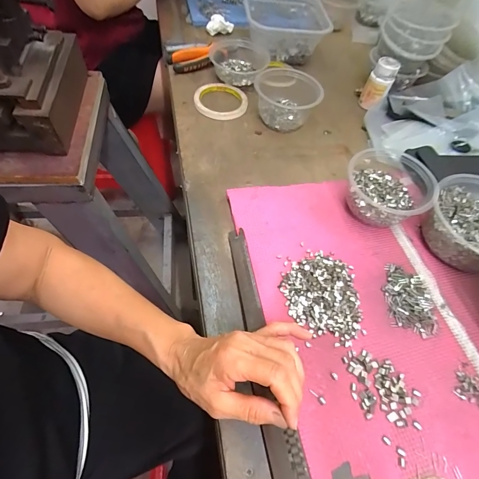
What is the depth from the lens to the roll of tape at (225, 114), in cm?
56.1
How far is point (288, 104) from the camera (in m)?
0.517
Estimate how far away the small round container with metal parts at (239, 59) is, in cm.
60.6
